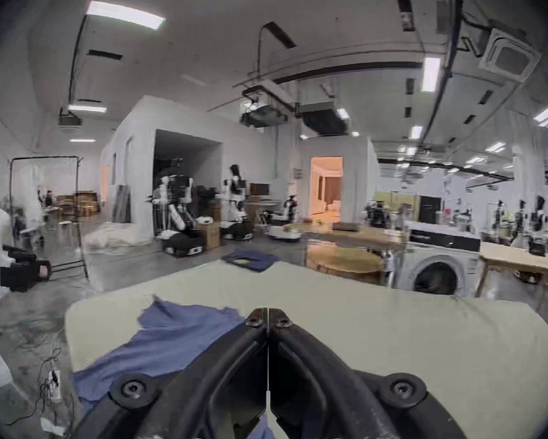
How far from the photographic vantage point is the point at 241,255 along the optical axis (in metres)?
1.116

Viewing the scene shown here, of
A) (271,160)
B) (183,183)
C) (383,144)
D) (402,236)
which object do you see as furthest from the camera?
(383,144)

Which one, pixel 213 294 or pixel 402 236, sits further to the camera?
pixel 402 236

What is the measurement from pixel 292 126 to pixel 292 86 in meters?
1.332

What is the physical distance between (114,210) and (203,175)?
2.690 metres

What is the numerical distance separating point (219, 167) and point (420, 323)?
5151 mm

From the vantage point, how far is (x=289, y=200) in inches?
152.31

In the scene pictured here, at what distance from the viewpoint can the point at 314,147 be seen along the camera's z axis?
6.287m

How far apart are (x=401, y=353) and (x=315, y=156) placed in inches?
256.89

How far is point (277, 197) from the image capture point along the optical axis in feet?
20.823

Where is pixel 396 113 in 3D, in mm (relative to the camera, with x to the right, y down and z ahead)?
(5236, -4516, 6399)

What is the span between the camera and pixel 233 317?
0.579 meters

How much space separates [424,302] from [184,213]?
9.985 feet

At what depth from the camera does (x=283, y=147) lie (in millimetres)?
6136

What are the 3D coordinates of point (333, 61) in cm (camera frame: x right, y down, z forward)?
(165.8, -431.1, 398.9)

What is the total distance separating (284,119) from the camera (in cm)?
570.9

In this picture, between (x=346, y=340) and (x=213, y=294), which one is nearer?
(x=346, y=340)

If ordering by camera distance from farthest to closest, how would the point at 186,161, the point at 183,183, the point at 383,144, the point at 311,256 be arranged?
the point at 383,144, the point at 186,161, the point at 183,183, the point at 311,256

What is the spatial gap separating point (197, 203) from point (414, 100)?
27.764ft

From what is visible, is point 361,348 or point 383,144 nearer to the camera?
point 361,348

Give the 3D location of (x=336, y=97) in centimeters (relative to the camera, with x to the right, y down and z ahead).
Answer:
(240.3, -466.3, 623.4)

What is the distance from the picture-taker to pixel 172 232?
105.60 inches

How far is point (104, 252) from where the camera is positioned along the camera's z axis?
7.648ft
